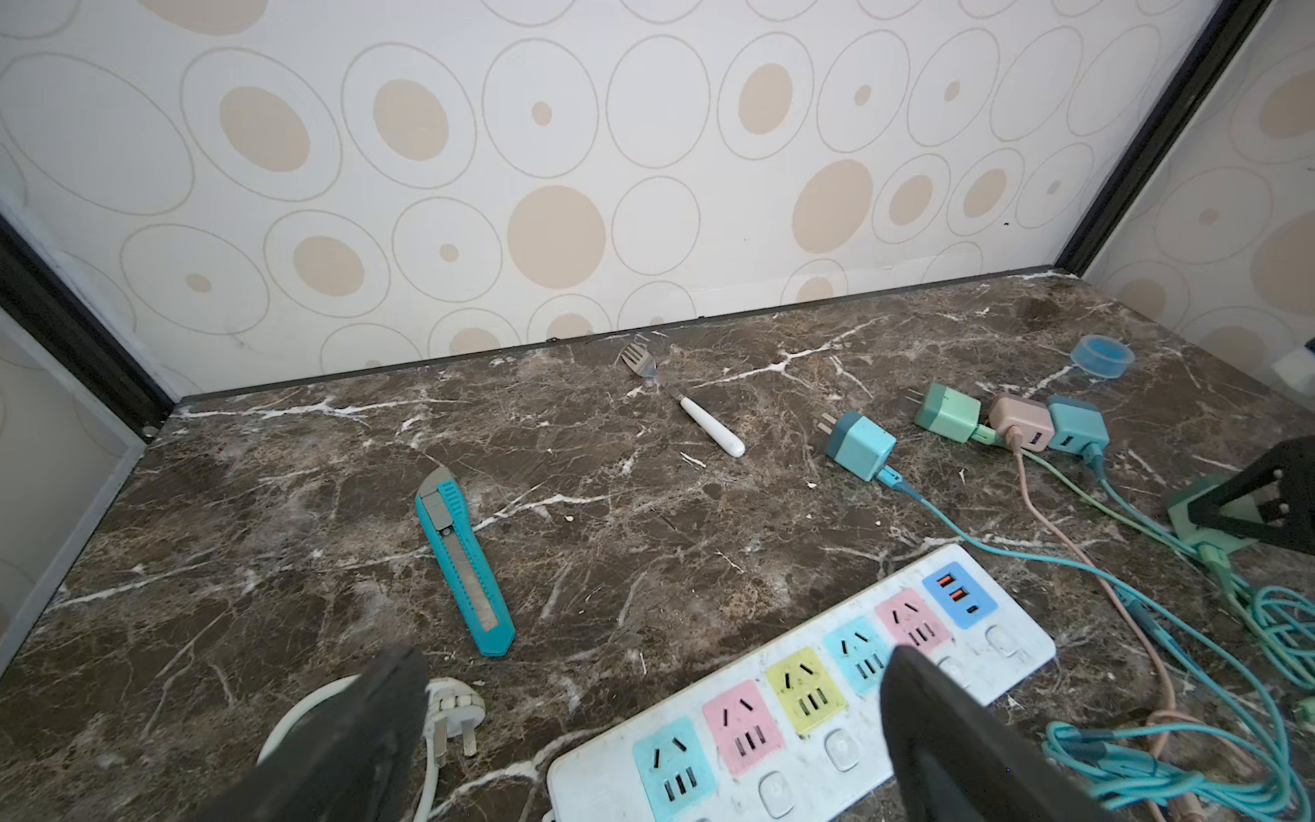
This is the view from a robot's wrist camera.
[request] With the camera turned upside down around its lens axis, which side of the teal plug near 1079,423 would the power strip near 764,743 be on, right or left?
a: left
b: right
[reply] b
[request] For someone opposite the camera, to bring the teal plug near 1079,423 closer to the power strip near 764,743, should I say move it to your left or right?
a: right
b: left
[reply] a
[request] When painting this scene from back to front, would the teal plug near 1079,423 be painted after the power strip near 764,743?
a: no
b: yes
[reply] a
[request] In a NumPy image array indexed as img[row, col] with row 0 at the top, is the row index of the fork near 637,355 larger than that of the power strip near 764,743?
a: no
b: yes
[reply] a
